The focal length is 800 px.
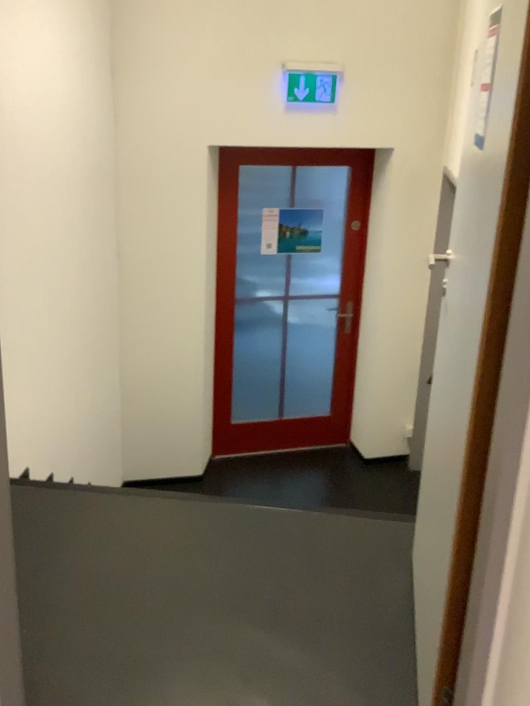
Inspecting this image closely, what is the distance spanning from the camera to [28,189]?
331 centimetres

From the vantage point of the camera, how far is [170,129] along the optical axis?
438cm

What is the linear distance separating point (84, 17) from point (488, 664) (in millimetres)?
3381

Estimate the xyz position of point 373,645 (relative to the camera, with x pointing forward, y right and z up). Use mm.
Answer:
(2236, 299, -811)

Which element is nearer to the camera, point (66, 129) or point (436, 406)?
point (436, 406)

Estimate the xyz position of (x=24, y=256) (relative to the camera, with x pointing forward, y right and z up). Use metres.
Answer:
(3.36, -1.01, 0.40)

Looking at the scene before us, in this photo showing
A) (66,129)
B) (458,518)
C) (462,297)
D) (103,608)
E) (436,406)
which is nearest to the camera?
(458,518)

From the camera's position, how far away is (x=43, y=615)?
2.30 meters

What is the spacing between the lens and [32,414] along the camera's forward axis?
11.9 ft

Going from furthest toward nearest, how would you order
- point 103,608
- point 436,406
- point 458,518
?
point 103,608 → point 436,406 → point 458,518

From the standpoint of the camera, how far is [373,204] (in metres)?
4.97

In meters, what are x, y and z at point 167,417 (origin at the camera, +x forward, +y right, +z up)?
(4.95, -0.60, -0.40)

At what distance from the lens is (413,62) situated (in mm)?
4643

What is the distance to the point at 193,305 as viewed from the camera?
4.79m

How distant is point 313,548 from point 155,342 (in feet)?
7.64

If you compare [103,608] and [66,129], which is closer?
[103,608]

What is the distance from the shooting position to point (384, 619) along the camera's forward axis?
235cm

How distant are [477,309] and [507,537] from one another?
1.81ft

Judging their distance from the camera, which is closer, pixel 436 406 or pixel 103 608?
pixel 436 406

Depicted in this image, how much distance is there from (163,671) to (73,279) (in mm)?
2183

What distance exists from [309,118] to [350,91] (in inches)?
11.3

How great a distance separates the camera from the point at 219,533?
9.03ft

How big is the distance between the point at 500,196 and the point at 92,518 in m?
1.92
